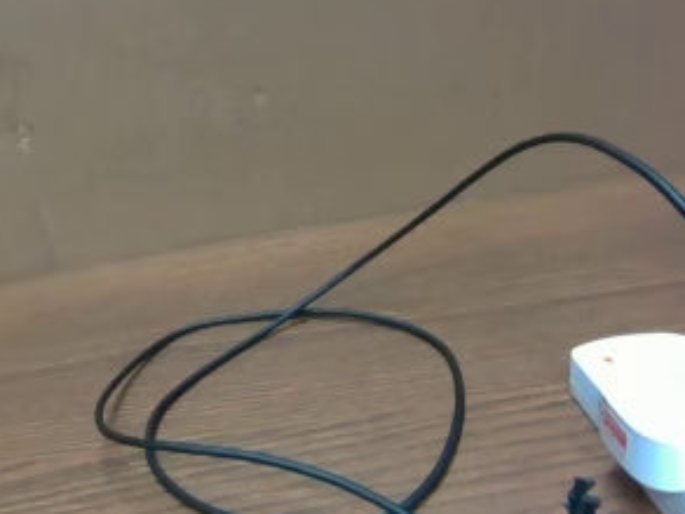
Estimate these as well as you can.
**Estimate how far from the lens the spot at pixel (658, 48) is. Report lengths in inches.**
24.7

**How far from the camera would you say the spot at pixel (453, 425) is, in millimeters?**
391

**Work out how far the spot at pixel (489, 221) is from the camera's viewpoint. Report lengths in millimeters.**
609

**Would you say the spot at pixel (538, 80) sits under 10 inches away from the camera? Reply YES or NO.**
NO

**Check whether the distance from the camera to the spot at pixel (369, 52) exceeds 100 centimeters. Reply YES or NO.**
NO

